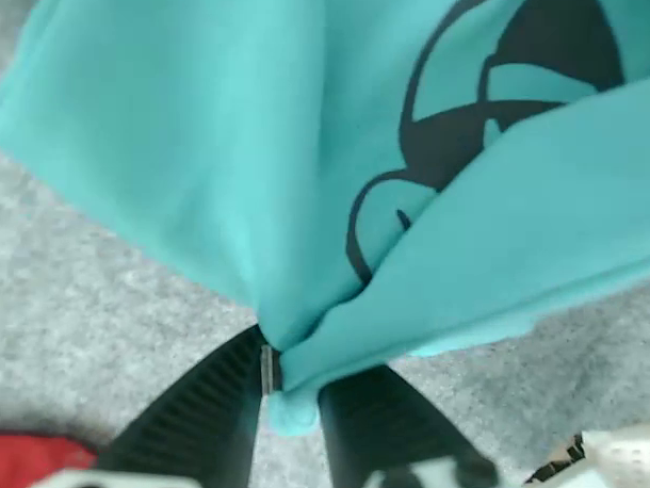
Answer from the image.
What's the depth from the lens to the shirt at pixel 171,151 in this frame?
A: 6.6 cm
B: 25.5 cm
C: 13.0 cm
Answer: C: 13.0 cm
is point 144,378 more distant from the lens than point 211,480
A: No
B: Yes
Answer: B: Yes
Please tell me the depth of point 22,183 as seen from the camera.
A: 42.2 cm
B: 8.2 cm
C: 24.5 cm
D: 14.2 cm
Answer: D: 14.2 cm
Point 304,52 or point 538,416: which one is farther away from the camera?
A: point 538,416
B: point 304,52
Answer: A: point 538,416
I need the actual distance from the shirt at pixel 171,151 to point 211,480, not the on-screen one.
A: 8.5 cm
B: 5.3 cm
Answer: A: 8.5 cm
